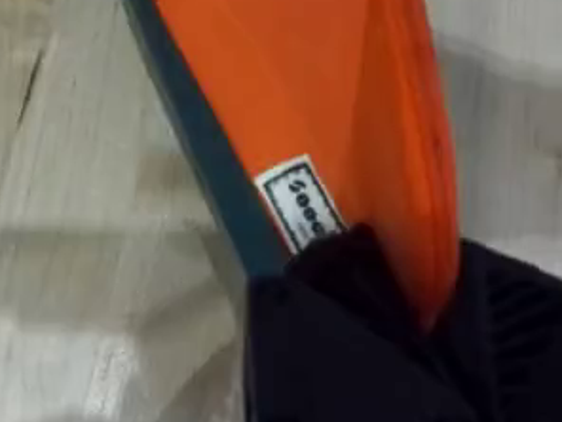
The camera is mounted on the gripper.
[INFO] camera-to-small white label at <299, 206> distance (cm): 18.3
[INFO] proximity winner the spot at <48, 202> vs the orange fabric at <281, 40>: orange fabric at <281, 40>
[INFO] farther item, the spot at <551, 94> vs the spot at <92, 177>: spot at <551, 94>
